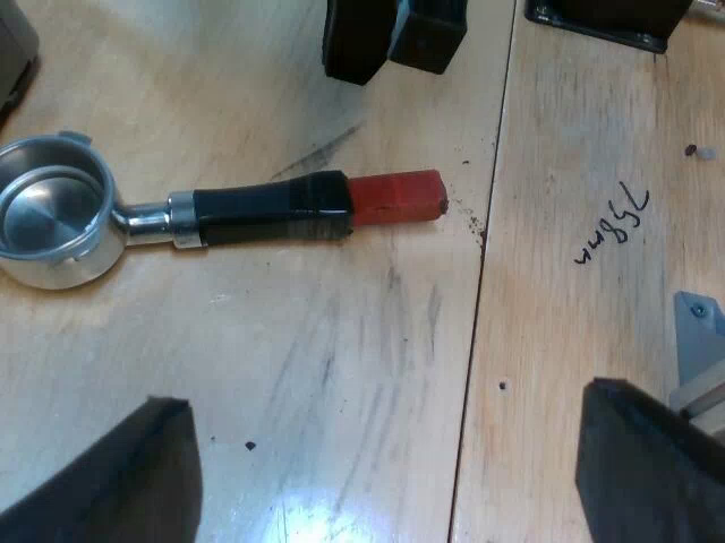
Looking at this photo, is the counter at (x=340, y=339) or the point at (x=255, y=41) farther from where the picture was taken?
It would be the point at (x=255, y=41).
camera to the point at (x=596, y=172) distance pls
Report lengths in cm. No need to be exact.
I'd say 39 centimeters.
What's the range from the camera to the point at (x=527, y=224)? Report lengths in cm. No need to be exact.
I'd say 36 centimeters.
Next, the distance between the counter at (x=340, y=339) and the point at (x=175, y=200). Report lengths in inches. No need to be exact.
Straight line: 4 inches.
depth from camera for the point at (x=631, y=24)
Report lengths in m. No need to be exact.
0.44 meters.
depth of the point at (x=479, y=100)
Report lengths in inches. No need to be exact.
The camera is 16 inches from the point at (x=479, y=100).
